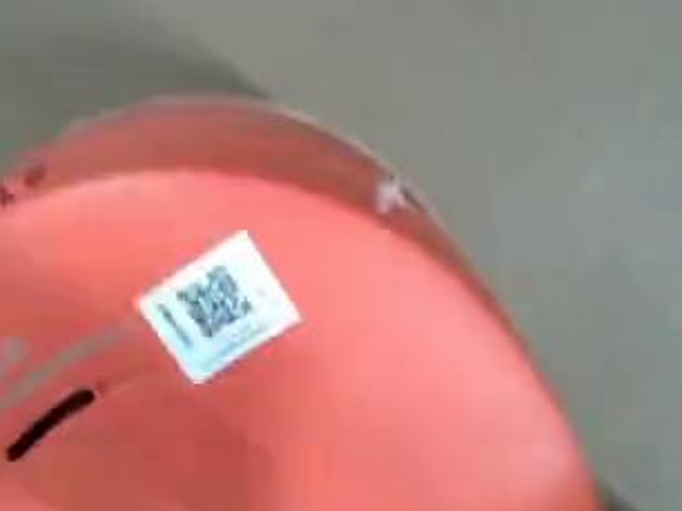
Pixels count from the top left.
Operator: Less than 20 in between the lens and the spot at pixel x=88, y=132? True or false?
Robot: True.
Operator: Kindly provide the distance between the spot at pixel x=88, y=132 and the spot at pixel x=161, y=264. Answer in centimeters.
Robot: 6 cm.
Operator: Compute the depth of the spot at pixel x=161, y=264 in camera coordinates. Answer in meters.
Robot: 0.17 m.
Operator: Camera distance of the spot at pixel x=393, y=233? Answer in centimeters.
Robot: 17 cm.
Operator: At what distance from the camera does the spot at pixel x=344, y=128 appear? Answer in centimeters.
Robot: 32 cm.
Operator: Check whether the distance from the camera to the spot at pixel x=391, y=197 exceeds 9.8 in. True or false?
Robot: False.
